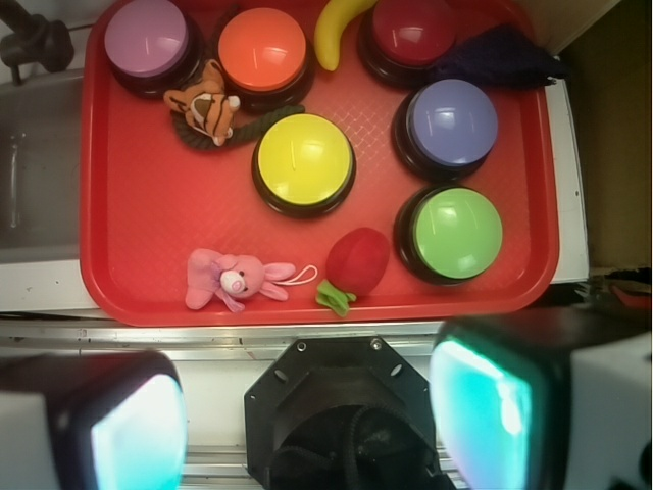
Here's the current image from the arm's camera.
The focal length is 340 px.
The point at (301, 200) lies at a distance from the strawberry seen at (357, 260) of about 6.2 centimeters.
Measured from the camera, the strawberry seen at (357, 260) is 25.3 centimeters away.
The z-distance from the camera to the point at (351, 154) is 27.5 centimeters.
The distance between the lens and the point at (596, 174) is 29.7 centimeters.
